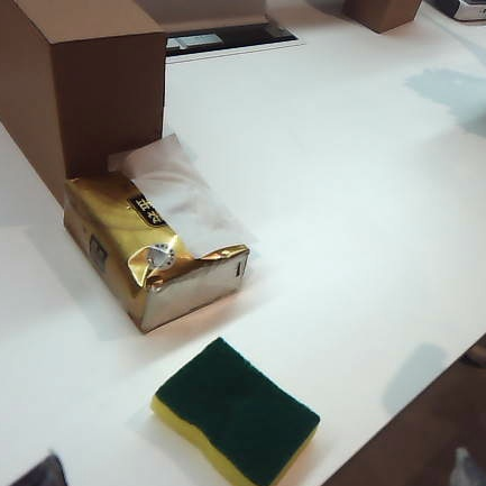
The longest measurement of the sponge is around 10.3 cm.
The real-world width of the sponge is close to 6.8 cm.
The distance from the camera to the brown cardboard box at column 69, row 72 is 37.0 cm.
